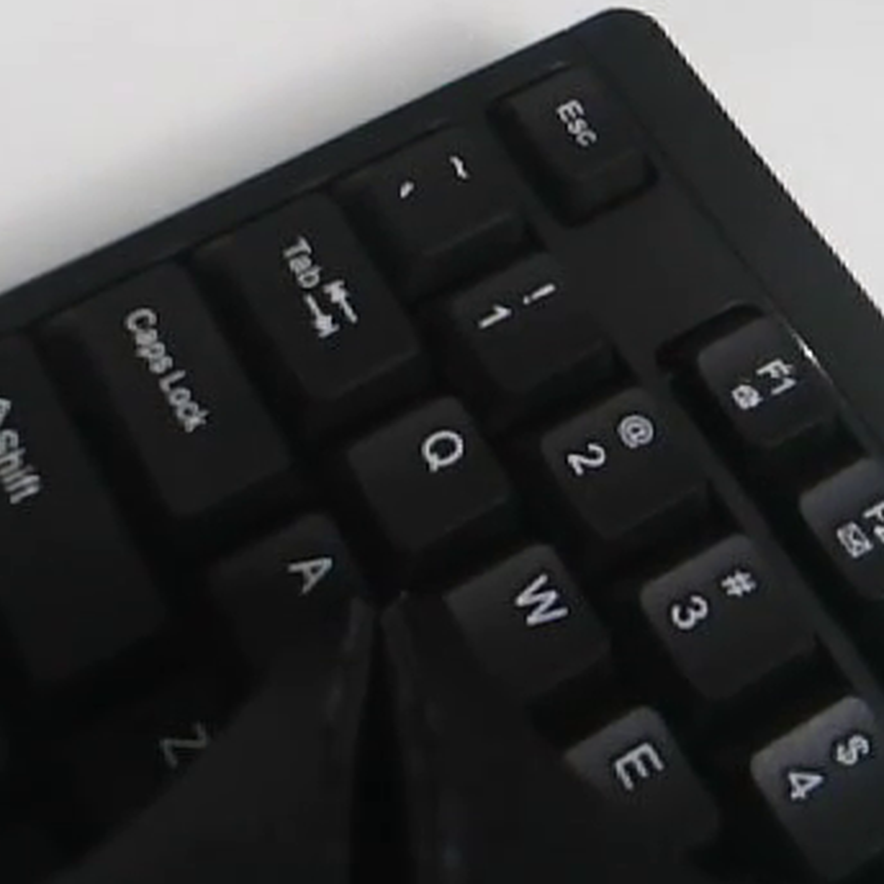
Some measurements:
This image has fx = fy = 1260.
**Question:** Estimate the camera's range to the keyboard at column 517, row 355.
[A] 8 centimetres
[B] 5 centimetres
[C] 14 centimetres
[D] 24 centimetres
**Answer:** [C] 14 centimetres

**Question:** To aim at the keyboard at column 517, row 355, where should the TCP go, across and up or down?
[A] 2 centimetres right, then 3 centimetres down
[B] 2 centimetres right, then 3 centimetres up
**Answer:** [B] 2 centimetres right, then 3 centimetres up

